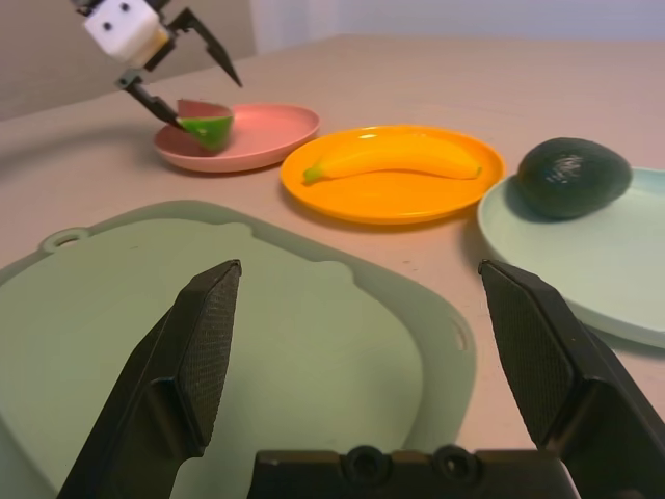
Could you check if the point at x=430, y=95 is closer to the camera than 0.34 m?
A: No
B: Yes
A: No
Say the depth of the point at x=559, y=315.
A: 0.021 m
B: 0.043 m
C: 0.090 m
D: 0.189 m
C: 0.090 m
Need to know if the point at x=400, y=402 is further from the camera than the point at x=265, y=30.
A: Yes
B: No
B: No
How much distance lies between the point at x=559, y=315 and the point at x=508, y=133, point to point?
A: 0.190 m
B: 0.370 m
B: 0.370 m
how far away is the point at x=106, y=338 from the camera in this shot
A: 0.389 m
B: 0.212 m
B: 0.212 m
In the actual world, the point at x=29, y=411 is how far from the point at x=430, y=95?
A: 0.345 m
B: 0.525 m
B: 0.525 m
